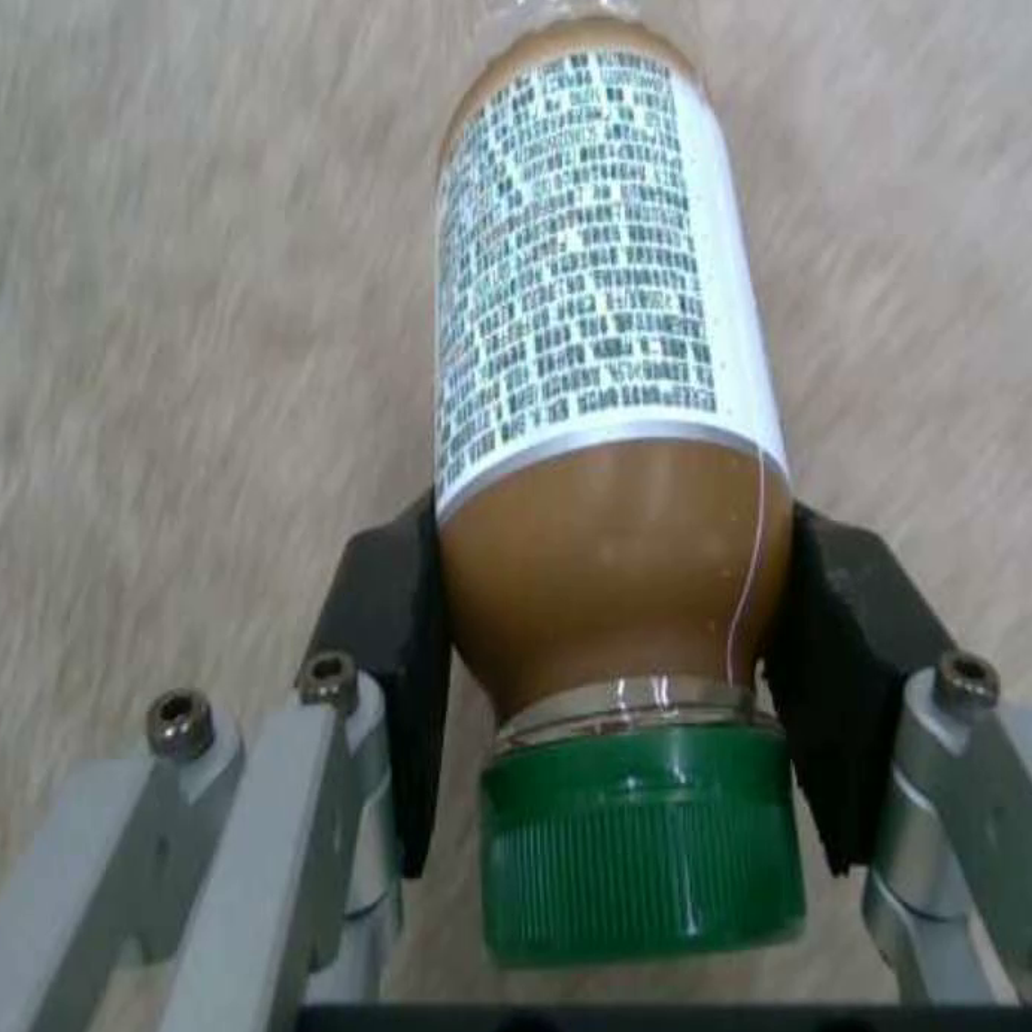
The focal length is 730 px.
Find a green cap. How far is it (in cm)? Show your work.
Position in the image: (642, 840)
Opposite edges: (481, 847), (793, 822)
Span in pixels = sqrt((793 - 481)^2 + (847 - 822)^2) = 313 px
True span ≈ 4.1 cm
Distance from the camera = focal length * true span / span in pixels = 730 * 4.1 / 313 = 9.6 cm
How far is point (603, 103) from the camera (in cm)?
11.6
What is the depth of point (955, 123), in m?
0.18
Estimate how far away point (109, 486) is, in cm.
15.8
